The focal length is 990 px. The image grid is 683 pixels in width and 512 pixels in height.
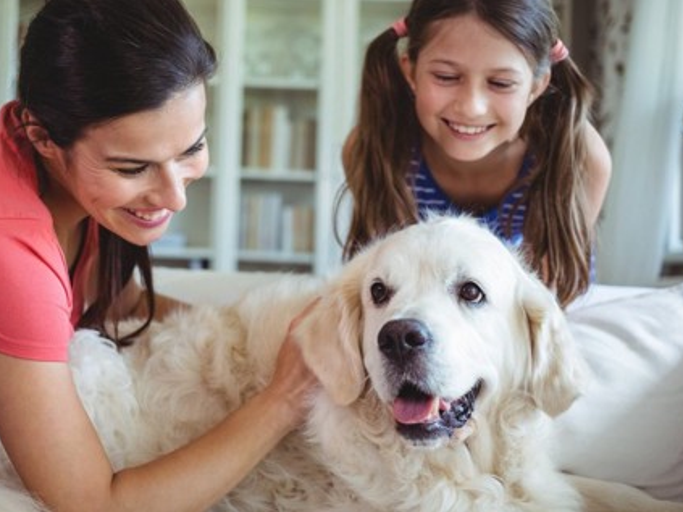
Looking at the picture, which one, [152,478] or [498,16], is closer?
[152,478]

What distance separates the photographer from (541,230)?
7.86ft

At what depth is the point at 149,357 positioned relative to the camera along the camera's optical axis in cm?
193

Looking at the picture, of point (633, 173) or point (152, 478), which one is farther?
point (633, 173)

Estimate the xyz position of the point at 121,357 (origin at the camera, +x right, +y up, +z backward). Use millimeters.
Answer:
(-431, -200, -1918)

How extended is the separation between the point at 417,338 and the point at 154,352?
0.63 meters

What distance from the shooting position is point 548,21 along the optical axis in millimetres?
2391

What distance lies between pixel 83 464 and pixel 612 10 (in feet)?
15.5

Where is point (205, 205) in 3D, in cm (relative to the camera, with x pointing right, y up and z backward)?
(-84, 31, -611)

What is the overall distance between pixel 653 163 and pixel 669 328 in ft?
8.26

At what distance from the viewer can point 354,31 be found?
5.96 metres

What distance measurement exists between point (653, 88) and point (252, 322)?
320 cm

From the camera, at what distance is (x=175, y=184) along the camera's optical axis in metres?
1.60

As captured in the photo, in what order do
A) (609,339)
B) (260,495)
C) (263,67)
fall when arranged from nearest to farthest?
(260,495), (609,339), (263,67)

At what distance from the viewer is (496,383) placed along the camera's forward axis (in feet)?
5.49

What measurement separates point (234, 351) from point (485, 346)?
0.54m

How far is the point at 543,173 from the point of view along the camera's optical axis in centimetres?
249

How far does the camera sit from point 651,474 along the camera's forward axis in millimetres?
2131

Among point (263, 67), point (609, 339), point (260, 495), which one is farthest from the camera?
point (263, 67)

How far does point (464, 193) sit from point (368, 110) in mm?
335

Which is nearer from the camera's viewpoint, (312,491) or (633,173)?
(312,491)

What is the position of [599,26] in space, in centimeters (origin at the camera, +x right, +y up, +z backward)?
(153, 137, -607)

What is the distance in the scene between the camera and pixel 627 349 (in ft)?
7.25
